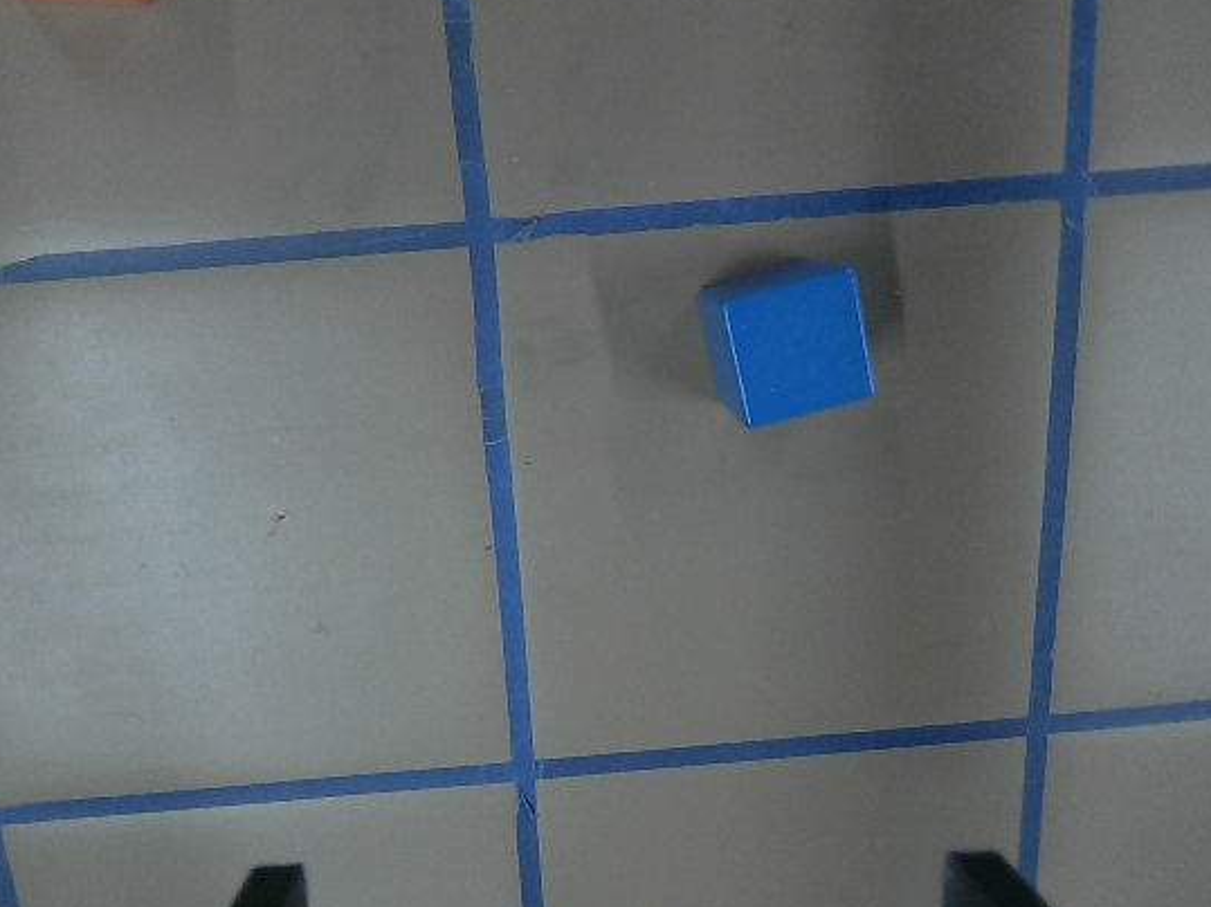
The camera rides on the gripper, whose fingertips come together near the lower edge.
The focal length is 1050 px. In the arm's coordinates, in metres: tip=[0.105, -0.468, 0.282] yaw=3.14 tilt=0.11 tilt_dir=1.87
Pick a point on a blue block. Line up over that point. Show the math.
Blue block: pixel (785, 326)
Spot straight below the gripper: (548, 496)
Offset right in the picture ≈ 0.085 m
Offset up in the picture ≈ 0.071 m
Picture right, in the arm's axes = (cos(yaw), sin(yaw)) = (cos(3.14), sin(3.14)) = (-1.000, 0.002)
Picture up, in the arm's axes = (-sin(yaw), cos(yaw)) = (-0.002, -1.000)
Move = offset right × picture right + offset up × picture up = 0.085 × (-1.000, 0.002) + 0.071 × (-0.002, -1.000) = (-0.085, -0.071) m
Goal = tip + move = (0.105, -0.468) + (-0.085, -0.071) = (0.020, -0.539) m
Length of the move = √((-0.085)² + (-0.071)²) = 0.111 m
Lined up to begin with (within 0.02 m)? 0.111 ≥ 0.02, so no
